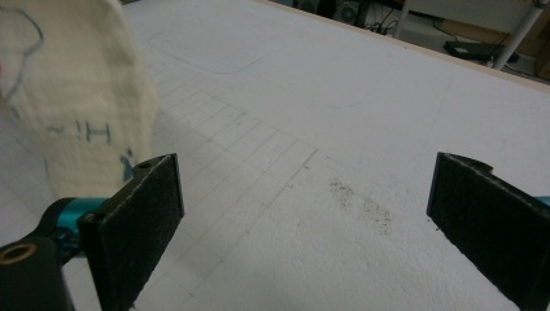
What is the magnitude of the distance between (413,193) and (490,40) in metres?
2.351

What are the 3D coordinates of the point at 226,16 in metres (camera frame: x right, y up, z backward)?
(-0.074, 0.213, -0.431)

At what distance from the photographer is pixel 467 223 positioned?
81 millimetres

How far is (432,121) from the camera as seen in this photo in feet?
0.908

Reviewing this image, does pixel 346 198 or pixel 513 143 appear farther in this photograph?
pixel 513 143

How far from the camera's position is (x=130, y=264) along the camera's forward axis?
2.61 inches

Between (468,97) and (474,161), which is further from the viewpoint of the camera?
(468,97)

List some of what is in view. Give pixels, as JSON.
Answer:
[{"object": "cloth", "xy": [70, 109]}]

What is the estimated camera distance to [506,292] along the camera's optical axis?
6.8 centimetres

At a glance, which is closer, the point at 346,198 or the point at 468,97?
the point at 346,198

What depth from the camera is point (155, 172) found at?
0.081 m

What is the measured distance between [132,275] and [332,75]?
30.2 centimetres

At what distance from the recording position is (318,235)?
18.2 centimetres

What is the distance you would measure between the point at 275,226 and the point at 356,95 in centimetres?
18.1

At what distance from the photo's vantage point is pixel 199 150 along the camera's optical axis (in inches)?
8.96

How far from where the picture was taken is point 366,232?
18.6 cm

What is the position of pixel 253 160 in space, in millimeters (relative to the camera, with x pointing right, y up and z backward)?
(-17, -4, -224)

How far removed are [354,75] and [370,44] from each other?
0.097 metres
